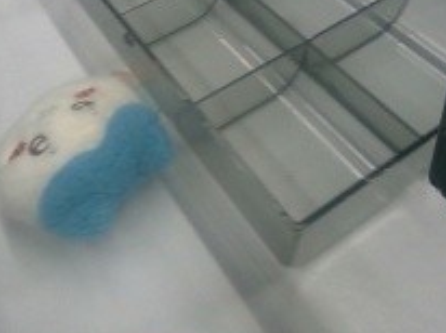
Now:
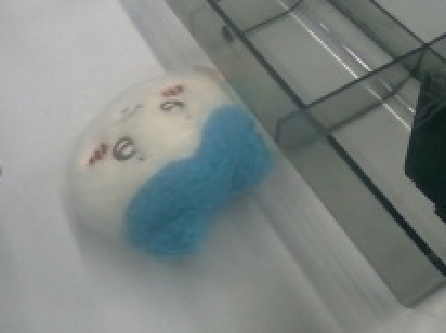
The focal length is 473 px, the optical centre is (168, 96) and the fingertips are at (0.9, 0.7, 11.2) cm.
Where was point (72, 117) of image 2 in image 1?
[3, 123]
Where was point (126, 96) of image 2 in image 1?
[43, 99]
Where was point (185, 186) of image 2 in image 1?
[90, 174]
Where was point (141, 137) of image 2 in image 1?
[53, 133]
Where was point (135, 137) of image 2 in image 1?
[48, 134]
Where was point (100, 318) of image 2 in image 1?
[24, 299]
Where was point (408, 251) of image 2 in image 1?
[280, 222]
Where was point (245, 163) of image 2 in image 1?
[147, 151]
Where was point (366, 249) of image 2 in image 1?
[255, 220]
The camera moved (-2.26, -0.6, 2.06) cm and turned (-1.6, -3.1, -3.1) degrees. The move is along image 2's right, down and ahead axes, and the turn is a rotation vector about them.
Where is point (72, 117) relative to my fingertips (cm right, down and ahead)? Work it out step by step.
In image 1: (3, 123)
Lens distortion: small
Without the rotation = (3, 123) rotated by (1.6, 3.1, 3.1) degrees = (30, 101)
Parallax in x = 30 − 72 = -42 px
Pixels from centre = 30 − 168 = -138 px
Depth = (focal length × move right − pixels from centre × move ahead) ÷ parallax = (473 × (-2.26) − (-138) × 2.06) ÷ (-42) = (-1068.98 − (-284.28)) ÷ (-42) = -784.7 ÷ (-42) = 18.7 cm
Right of the camera = (x − centre x) × depth ÷ focal length = (72 − 168) × 18.7 ÷ 473 = -3.8 cm
Down from the camera = (y − centre y) × depth ÷ focal length = (117 − 96) × 18.7 ÷ 473 = 0.8 cm
Offset = (right, down, depth) − fingertips = (-3.8, 0.8, 18.7) − (0.9, 0.7, 11.2) = (-4.7, 0.1, 7.5) cm
Would the fingertips close on that exact spot? no
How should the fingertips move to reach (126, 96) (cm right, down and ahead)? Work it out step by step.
In image 1: (43, 99)
Lens distortion: small
Without the rotation = (43, 99) rotated by (1.6, 3.1, 3.1) degrees = (70, 80)
Parallax in x = 70 − 126 = -56 px
Pixels from centre = 70 − 168 = -98 px
Depth = (focal length × move right − pixels from centre × move ahead) ÷ parallax = (473 × (-2.26) − (-98) × 2.06) ÷ (-56) = (-1068.98 − (-201.88)) ÷ (-56) = -867.1 ÷ (-56) = 15.5 cm
Right of the camera = (x − centre x) × depth ÷ focal length = (126 − 168) × 15.5 ÷ 473 = -1.4 cm
Down from the camera = (y − centre y) × depth ÷ focal length = (96 − 96) × 15.5 ÷ 473 = 0.0 cm
Offset = (right, down, depth) − fingertips = (-1.4, 0.0, 15.5) − (0.9, 0.7, 11.2) = (-2.3, -0.7, 4.3) cm
Would the fingertips close on that exact spot? no
